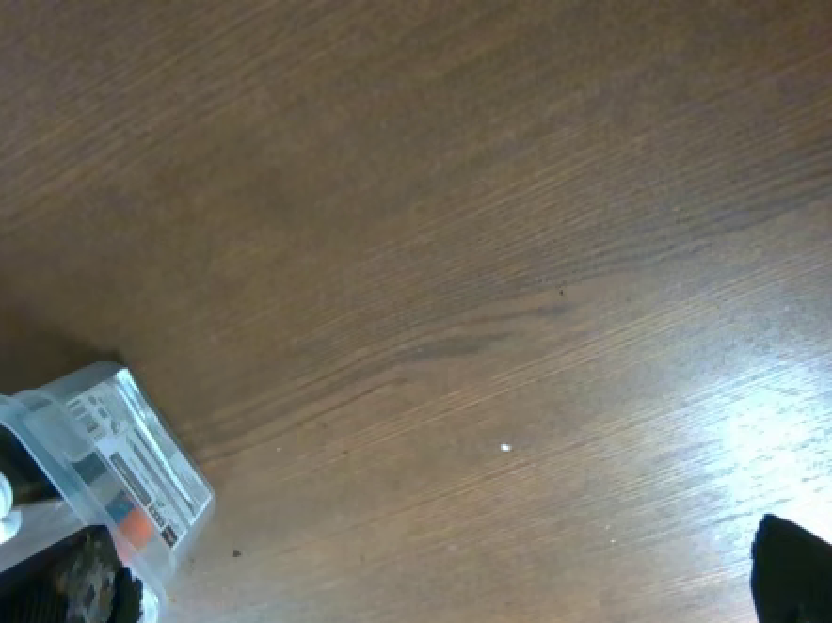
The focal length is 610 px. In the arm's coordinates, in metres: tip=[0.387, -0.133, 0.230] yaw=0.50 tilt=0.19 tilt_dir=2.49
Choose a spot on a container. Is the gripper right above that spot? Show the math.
Container: pixel (76, 439)
Going straight down, the gripper lands at: (451, 291)
Gap right in the picture ≈ -0.169 m
Gap up in the picture ≈ -0.058 m
Picture right, in the arm's axes = (cos(yaw), sin(yaw)) = (cos(0.50), sin(0.50)) = (0.878, 0.479)
Picture up, in the arm's axes = (-sin(yaw), cos(yaw)) = (-0.479, 0.878)
Move = gap right × picture right + gap up × picture up = -0.169 × (0.878, 0.479) + (-0.058) × (-0.479, 0.878) = (-0.121, -0.132) m
Goal = tip + move = (0.387, -0.133) + (-0.121, -0.132) = (0.266, -0.265) m
Length of the move = √((-0.121)² + (-0.132)²) = 0.179 m
Lined up (within 0.02 m)? 0.179 ≥ 0.02, so no
